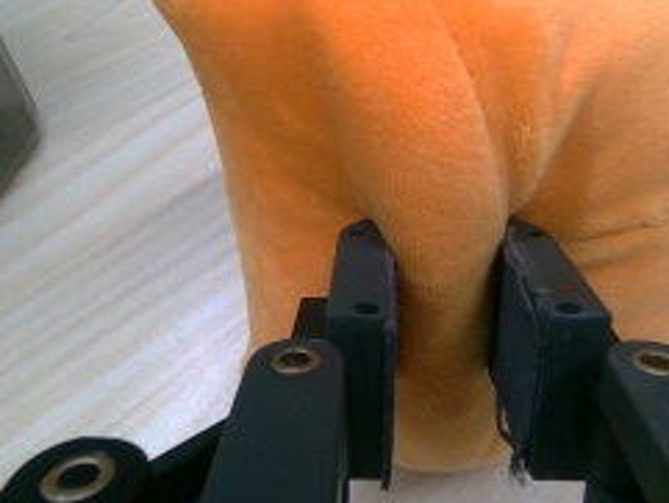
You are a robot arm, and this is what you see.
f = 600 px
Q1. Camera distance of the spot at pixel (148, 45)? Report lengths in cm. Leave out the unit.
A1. 24.7

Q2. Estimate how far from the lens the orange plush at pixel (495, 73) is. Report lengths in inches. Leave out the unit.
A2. 3.1

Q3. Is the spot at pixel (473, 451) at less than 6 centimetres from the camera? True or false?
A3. false

